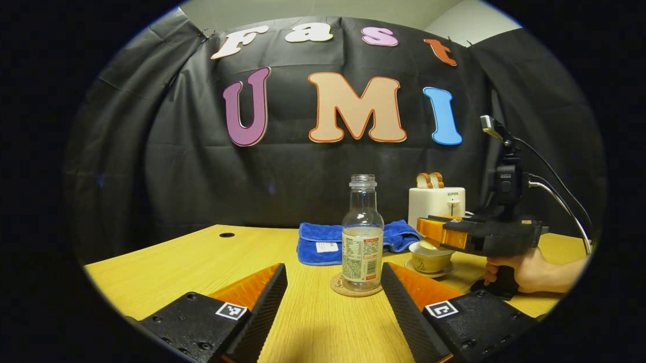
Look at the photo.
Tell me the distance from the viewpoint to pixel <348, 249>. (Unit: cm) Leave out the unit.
23.0
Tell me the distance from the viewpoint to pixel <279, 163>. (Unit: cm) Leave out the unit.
60.4
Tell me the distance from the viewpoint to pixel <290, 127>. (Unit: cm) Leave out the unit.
59.2
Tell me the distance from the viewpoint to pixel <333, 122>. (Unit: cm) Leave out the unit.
57.3
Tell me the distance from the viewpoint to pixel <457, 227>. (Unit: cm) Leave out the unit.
18.0
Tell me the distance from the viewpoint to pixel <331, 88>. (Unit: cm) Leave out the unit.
56.1
